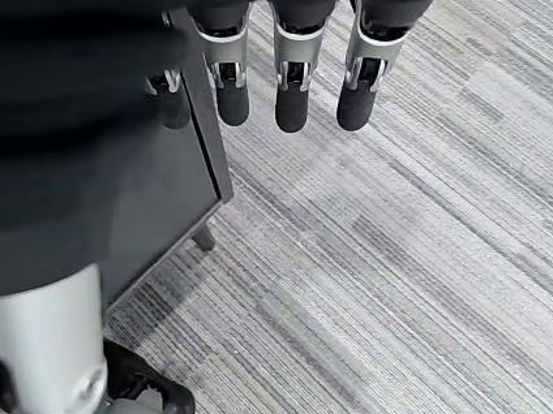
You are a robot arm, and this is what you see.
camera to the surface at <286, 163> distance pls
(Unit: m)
Approximately 0.690 m
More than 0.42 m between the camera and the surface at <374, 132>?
Yep
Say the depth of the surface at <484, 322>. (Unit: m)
Approximately 0.607 m
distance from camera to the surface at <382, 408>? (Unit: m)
Approximately 0.563 m
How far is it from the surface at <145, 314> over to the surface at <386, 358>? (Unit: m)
Approximately 0.354 m
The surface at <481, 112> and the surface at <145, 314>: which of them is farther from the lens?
The surface at <481, 112>
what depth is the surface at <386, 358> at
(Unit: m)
Approximately 0.585 m
